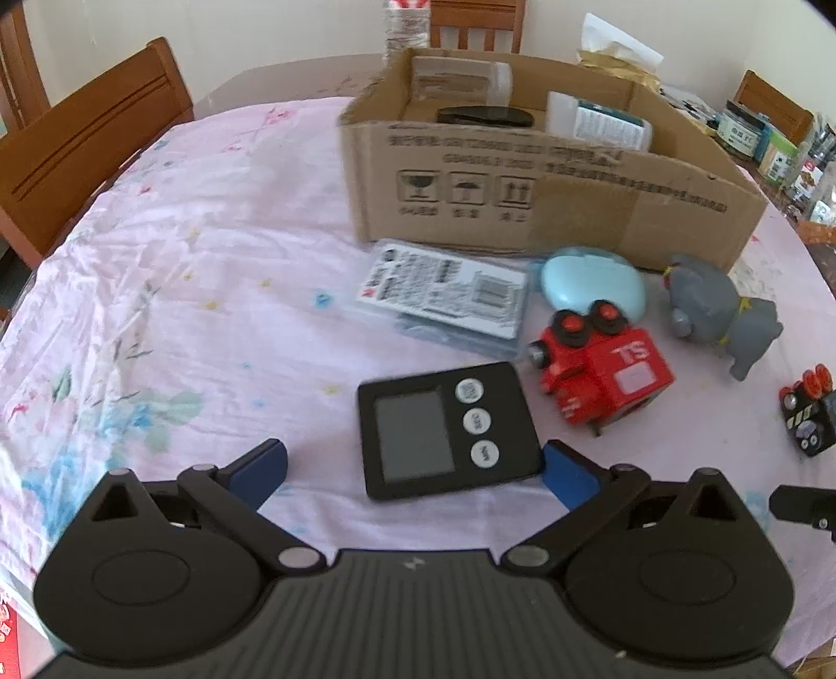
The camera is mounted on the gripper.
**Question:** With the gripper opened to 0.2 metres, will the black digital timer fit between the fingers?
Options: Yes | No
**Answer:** Yes

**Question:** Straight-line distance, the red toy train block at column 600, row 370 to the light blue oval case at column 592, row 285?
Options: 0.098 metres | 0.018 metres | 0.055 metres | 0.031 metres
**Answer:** 0.055 metres

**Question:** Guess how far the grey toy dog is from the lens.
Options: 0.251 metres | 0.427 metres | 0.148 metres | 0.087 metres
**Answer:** 0.148 metres

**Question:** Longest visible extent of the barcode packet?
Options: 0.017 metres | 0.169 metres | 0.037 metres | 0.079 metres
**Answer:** 0.079 metres

